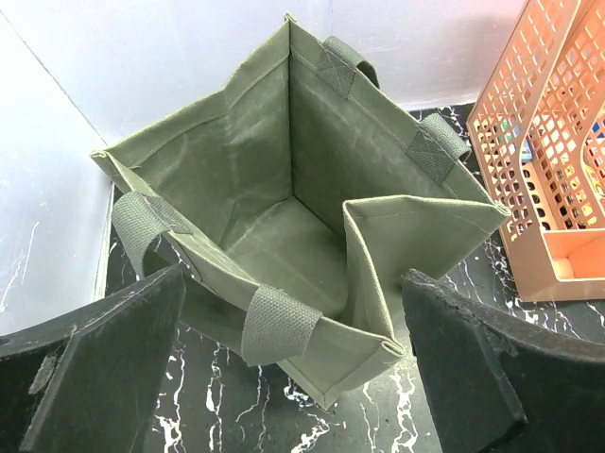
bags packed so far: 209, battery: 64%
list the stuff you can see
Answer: green fabric bag, orange plastic basket, dark marbled surface, pale walls, gripper fingers
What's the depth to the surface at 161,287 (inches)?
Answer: Roughly 4.9 inches from the viewpoint.
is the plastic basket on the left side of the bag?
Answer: no, the basket is on the right side of the bag.
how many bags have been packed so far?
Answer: 209 bags
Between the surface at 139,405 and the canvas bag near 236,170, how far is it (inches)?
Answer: I'd say 12.7 inches.
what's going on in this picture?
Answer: an open, empty green fabric bag with strap handles sits on a dark marbled surface between two dark gripper fingers, with an orange plastic basket off to the right.
